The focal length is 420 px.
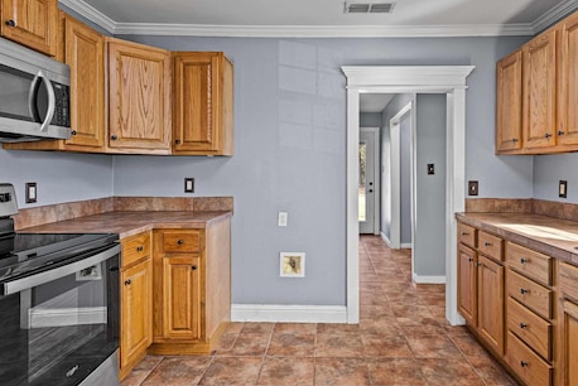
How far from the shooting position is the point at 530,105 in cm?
275

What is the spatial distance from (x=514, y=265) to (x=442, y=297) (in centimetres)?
190

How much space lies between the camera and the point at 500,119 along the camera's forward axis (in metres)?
3.24

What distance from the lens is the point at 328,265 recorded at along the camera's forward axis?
3.57 metres

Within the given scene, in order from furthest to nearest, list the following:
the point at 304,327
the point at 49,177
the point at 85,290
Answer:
1. the point at 304,327
2. the point at 49,177
3. the point at 85,290

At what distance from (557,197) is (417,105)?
2.04 m

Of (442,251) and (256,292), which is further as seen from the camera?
(442,251)

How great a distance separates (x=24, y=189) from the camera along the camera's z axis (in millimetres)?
2675

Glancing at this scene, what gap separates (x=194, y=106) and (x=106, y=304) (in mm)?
1509

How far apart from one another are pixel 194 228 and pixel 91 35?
1.38 metres

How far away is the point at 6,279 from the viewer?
1.64 meters

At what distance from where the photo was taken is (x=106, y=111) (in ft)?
9.52

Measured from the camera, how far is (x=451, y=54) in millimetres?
3349

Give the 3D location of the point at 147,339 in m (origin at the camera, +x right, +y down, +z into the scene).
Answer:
(-0.90, 0.94, 2.88)

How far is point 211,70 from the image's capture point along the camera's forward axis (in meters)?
3.17

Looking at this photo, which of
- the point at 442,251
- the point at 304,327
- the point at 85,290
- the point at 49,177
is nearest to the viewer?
the point at 85,290

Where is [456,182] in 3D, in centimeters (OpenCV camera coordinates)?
(137, -9, 337)

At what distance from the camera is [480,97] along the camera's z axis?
11.0 feet

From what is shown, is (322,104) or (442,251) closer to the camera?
(322,104)

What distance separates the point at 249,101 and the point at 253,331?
1.84 meters

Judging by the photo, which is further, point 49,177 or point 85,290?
point 49,177

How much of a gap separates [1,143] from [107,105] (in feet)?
2.13

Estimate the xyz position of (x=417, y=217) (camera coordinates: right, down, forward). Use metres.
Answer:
(1.47, 0.28, 4.75)
